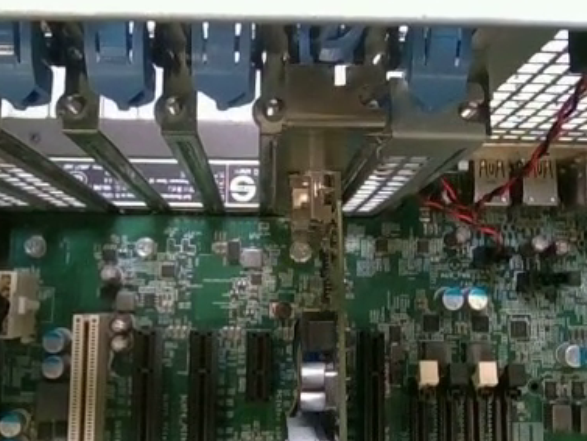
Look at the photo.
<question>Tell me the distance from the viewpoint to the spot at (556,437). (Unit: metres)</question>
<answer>0.227 metres from the camera.</answer>
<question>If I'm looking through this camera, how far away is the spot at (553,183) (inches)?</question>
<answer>8.9 inches or so.</answer>
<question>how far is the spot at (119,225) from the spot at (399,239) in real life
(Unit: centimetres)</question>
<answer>Around 10.7 centimetres.</answer>
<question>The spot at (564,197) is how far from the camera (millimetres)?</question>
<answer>That's 227 millimetres.</answer>
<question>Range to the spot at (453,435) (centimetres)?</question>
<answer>The spot at (453,435) sits about 22.3 centimetres away.</answer>
